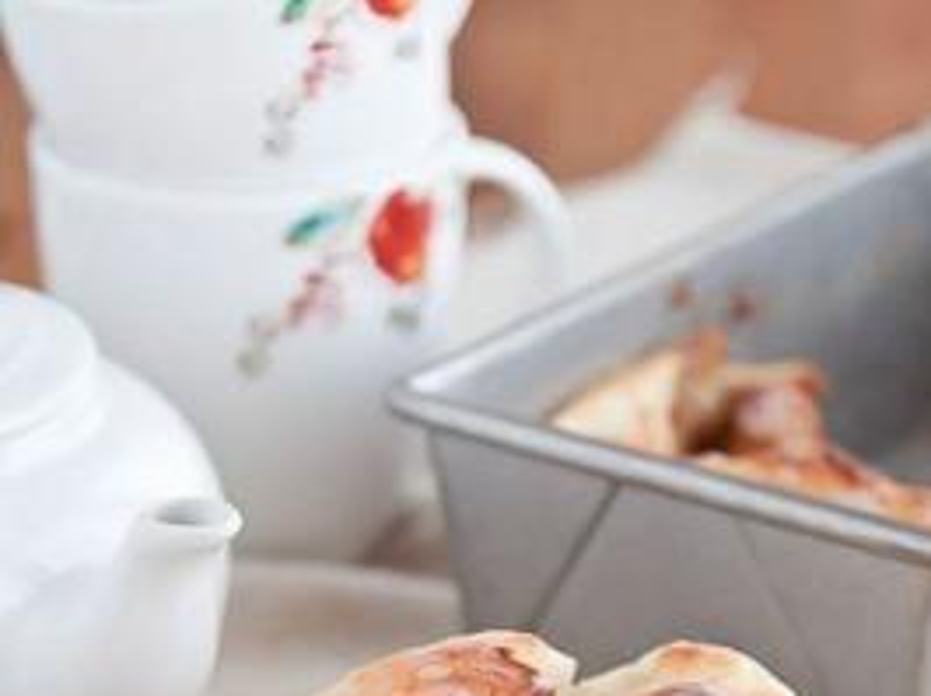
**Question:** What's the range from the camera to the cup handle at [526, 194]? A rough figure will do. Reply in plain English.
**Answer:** That's 111 cm.

